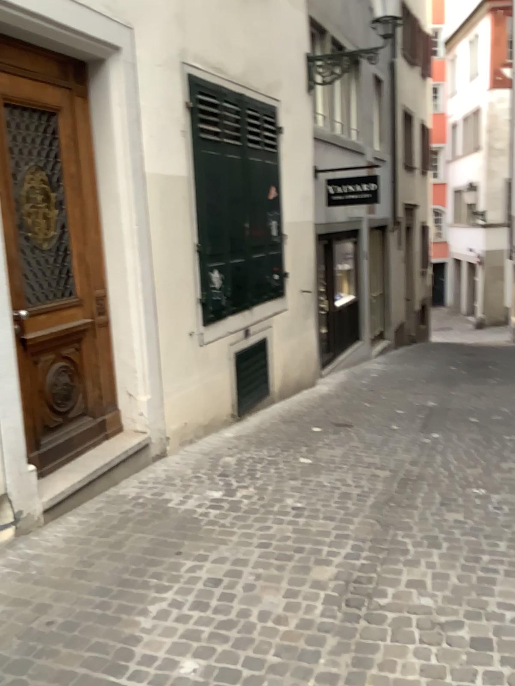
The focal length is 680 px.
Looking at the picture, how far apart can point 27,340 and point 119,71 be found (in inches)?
76.6

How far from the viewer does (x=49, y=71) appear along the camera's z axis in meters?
4.19

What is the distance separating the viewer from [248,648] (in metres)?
2.59

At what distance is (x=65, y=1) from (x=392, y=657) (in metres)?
3.78

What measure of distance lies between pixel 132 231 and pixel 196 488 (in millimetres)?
1815

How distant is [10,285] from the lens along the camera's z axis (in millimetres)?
3777

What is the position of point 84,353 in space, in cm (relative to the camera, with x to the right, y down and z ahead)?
(-117, 7, 460)

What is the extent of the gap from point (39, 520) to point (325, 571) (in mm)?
1637

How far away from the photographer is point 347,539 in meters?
3.53

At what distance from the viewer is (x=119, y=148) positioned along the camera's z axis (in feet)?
15.2

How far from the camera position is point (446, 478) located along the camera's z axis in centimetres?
446

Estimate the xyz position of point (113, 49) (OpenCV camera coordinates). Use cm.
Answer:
(-94, -191, 444)

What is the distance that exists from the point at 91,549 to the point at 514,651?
206cm

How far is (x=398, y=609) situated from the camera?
279cm

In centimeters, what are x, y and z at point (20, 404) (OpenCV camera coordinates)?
(-137, 36, 394)

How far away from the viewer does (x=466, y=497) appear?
407cm

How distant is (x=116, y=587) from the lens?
3072 mm
